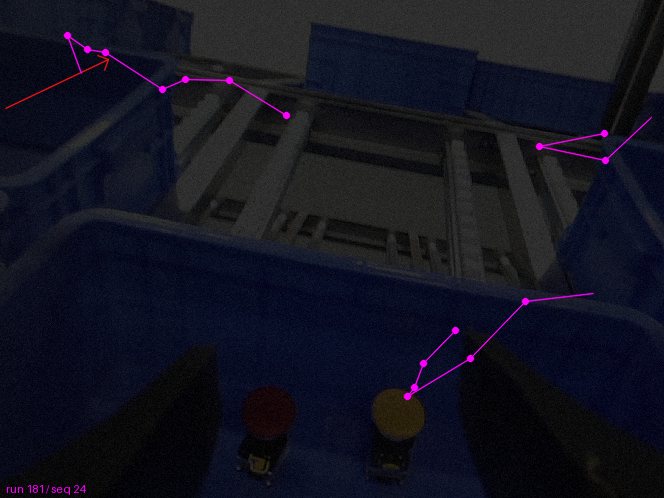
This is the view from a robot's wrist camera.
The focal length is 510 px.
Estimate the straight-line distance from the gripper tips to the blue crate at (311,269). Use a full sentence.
The distance from the fingertips to the blue crate at (311,269) is 0.253 metres.

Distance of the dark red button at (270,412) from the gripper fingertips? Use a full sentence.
The Euclidean distance from the gripper fingertips to the dark red button at (270,412) is 0.267 metres.

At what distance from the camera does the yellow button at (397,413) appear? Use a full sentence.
The distance from the camera to the yellow button at (397,413) is 0.373 metres.

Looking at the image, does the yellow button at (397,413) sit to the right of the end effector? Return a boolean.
True

